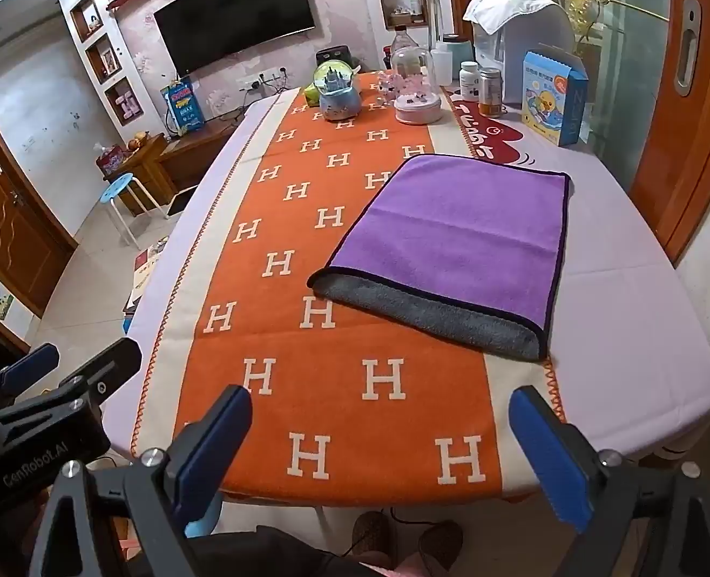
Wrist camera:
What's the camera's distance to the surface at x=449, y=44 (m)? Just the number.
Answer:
0.720
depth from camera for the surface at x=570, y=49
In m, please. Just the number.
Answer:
0.469
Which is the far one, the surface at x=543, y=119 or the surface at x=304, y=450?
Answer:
surface at x=543, y=119
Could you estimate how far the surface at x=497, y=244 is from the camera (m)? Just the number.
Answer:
0.407
